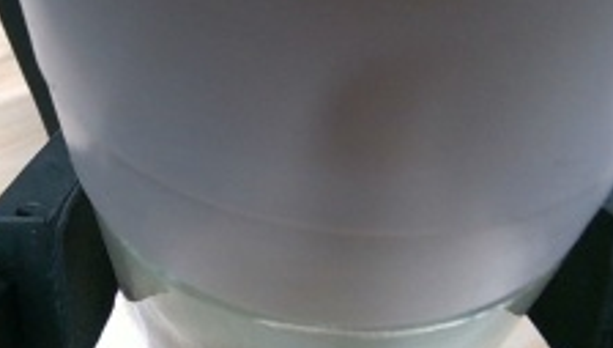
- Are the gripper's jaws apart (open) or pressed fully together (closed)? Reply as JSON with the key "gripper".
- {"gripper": "open"}
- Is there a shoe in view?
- No, there is no shoe in view.
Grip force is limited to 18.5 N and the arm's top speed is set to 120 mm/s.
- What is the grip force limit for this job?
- The grip force limit is 18.5 N.
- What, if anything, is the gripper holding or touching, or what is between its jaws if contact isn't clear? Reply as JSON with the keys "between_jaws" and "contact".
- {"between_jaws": "a rounded, greyish object with a clear, glassy lower part", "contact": "unclear"}
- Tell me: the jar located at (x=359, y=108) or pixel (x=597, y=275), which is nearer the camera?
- the jar located at (x=359, y=108)
